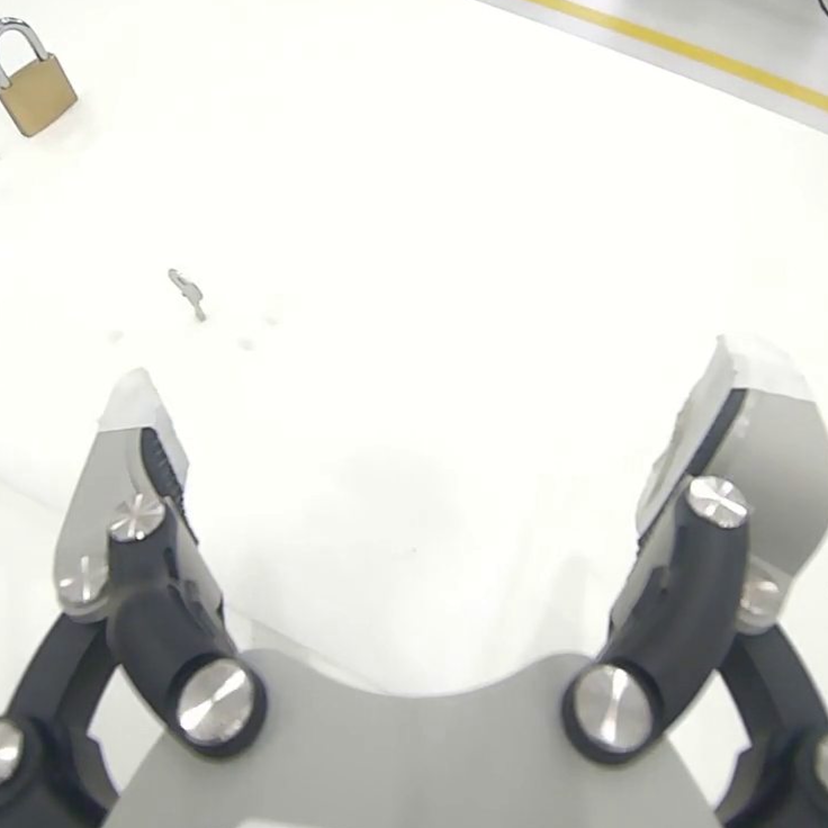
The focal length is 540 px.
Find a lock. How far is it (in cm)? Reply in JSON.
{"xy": [32, 78], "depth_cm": 32.2}
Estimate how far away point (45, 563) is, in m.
0.21
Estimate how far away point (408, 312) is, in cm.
27.8
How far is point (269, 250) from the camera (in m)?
0.30
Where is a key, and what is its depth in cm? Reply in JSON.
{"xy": [188, 291], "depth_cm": 26.5}
